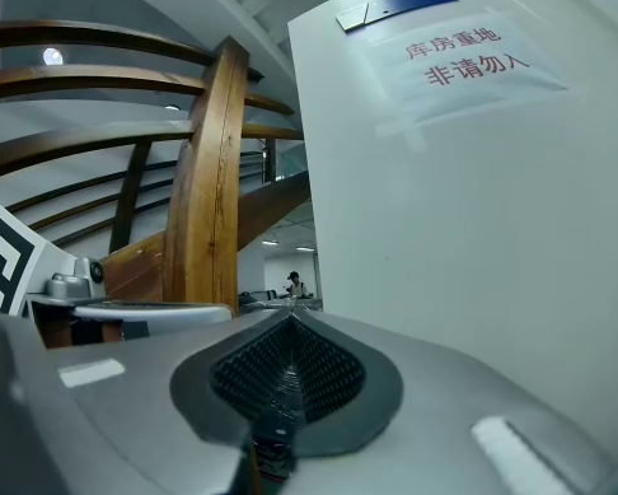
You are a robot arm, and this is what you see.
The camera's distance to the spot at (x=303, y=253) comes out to 331.1 centimeters.
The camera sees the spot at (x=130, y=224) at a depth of 126.5 centimeters.
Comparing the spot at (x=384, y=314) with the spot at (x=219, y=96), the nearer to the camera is the spot at (x=384, y=314).
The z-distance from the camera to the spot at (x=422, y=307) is 19.8 centimeters.
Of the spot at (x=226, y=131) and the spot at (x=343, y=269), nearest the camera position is the spot at (x=343, y=269).
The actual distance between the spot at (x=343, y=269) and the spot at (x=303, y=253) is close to 307.3 centimeters.
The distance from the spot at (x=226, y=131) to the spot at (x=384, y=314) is 65.6 centimeters.
